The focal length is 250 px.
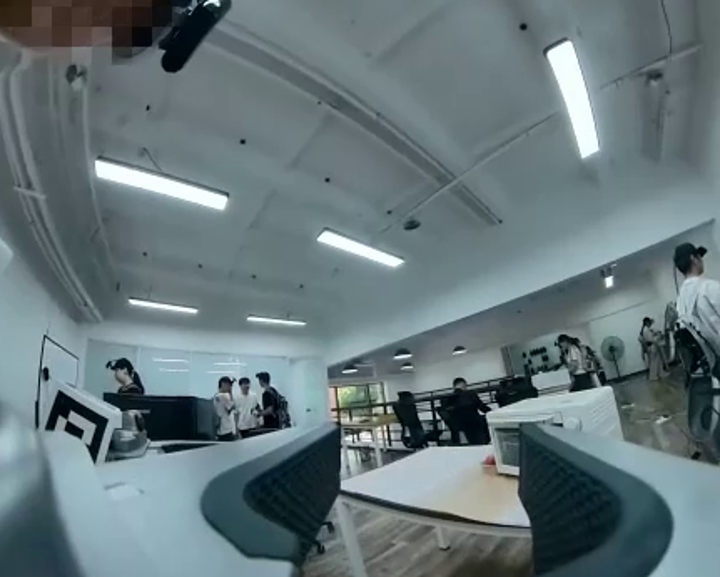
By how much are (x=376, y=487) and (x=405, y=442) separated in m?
2.73

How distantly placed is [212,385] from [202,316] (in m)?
1.44

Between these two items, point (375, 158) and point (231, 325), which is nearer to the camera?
point (375, 158)

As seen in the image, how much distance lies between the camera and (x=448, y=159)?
2.51m

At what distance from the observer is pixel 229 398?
3.59 metres

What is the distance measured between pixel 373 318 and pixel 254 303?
2850 millimetres

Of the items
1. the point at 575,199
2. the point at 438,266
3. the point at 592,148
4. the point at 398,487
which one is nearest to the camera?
the point at 398,487

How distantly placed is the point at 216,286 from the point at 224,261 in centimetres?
105.5

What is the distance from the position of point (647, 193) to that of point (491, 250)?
232.6 cm

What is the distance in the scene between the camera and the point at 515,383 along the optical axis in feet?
7.44

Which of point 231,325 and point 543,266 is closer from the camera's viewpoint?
point 543,266

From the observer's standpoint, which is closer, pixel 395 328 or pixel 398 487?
pixel 398 487

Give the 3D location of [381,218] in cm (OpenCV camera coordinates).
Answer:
(29.5, -103.1, 365.0)

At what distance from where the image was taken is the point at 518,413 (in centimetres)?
67.7

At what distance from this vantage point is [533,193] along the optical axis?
2.91 metres

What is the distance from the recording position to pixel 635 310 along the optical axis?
293.8 cm

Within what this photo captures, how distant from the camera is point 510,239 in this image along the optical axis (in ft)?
10.60

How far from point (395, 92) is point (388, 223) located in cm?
201.3

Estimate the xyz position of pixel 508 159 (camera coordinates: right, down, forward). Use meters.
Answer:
(1.667, -1.575, 2.449)

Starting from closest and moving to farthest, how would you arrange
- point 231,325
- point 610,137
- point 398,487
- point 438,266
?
point 398,487 → point 610,137 → point 438,266 → point 231,325

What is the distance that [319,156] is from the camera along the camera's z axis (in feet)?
8.82

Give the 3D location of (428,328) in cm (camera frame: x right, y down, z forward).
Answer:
(116.1, 69.4, 417.0)

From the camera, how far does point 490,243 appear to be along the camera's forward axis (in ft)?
11.46
